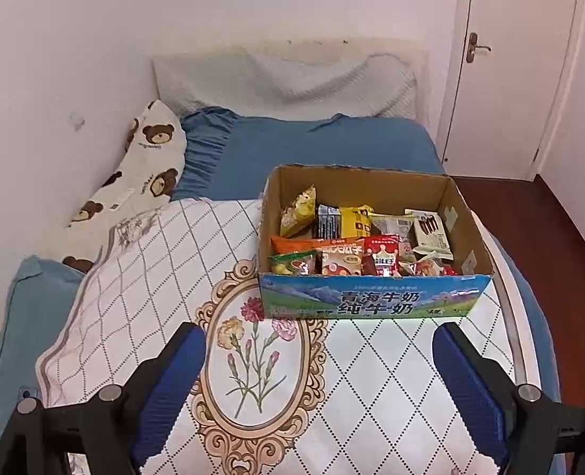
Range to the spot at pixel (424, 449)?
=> 12.2 inches
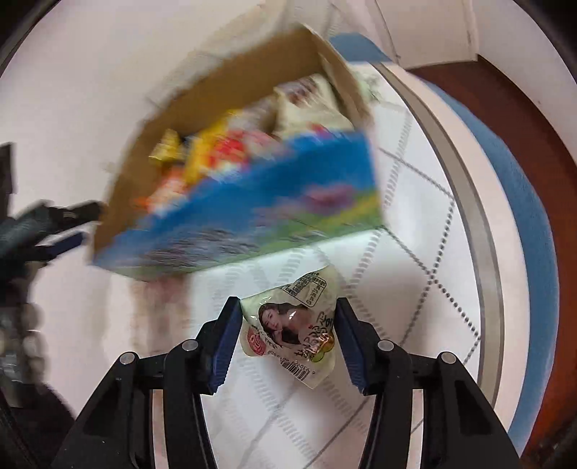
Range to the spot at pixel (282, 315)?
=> 4.3 inches
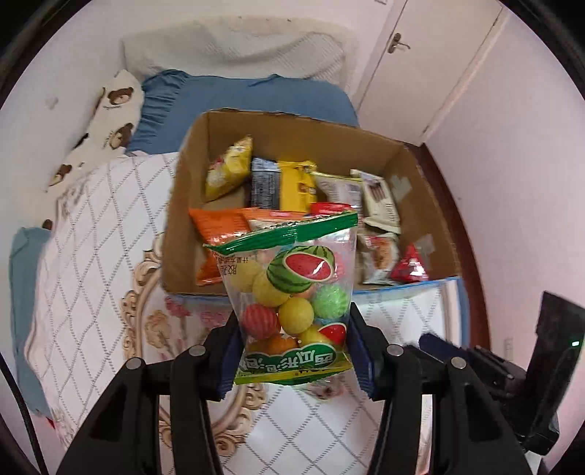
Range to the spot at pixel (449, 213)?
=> 57.2 inches
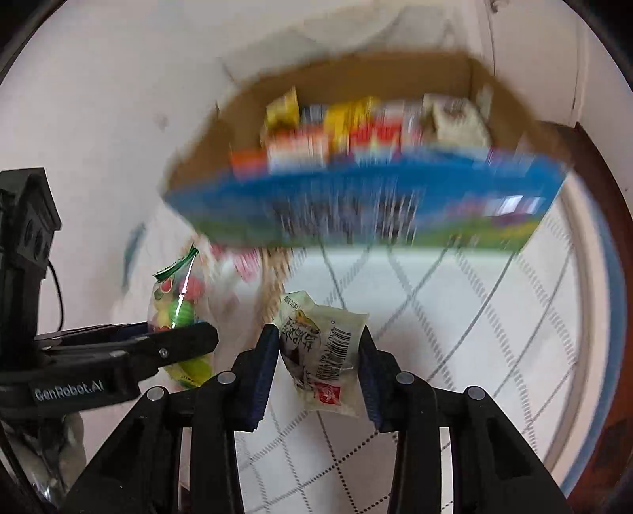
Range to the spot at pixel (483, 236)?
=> 6.2 inches
